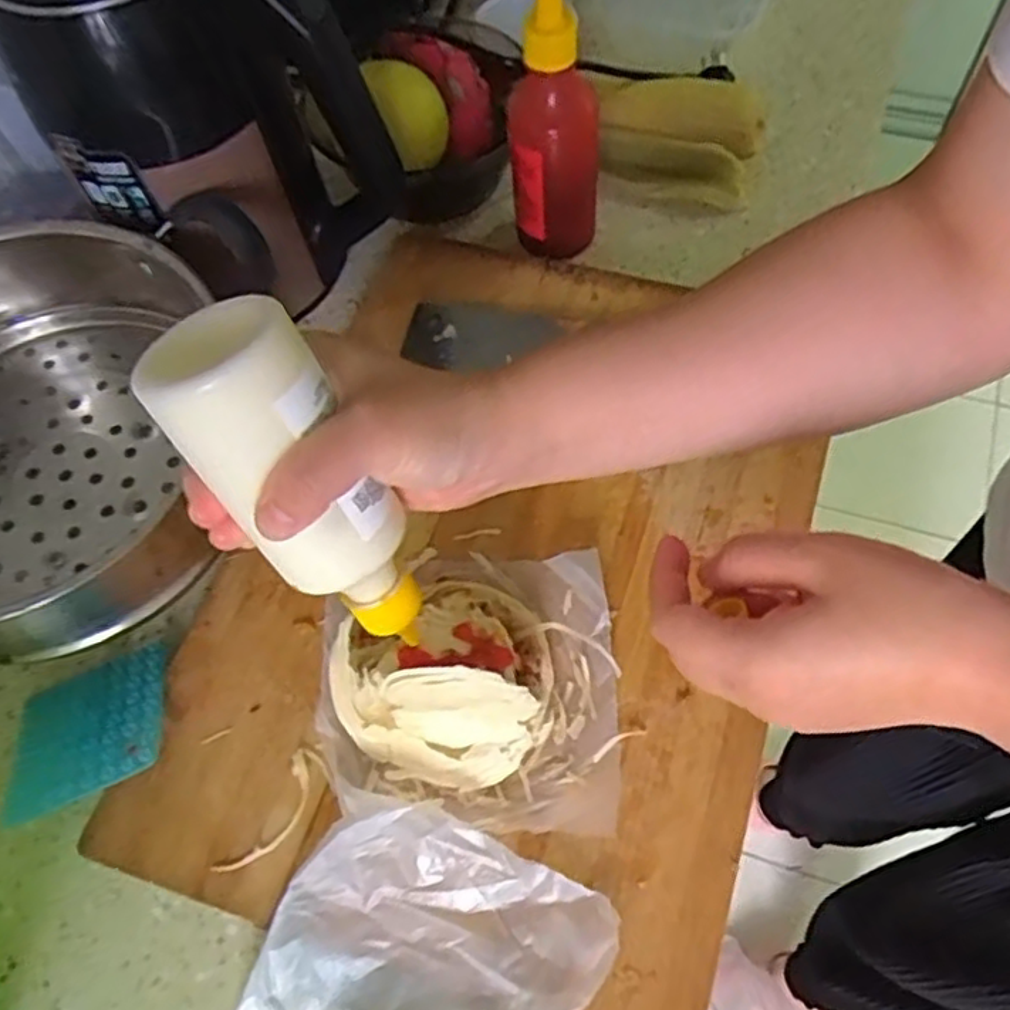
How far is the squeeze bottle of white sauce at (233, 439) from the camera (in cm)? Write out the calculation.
Opposite edges: (183, 319), (413, 624)
Actual span ≈ 15.5 cm
Apparent span = √((413 − 183)² + (624 − 319)²) = 382 px
Focal length ≈ 820 px
Depth = focal length × actual span / apparent span = 820 × 15.5 / 382 = 33.3 cm
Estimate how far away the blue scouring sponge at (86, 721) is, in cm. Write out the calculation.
Opposite edges: (165, 640), (5, 824)
Actual span ≈ 13.3 cm
Apparent span = √((165 − 5)² + (824 − 640)²) = 244 px
Depth = focal length × actual span / apparent span = 820 × 13.3 / 244 = 44.7 cm
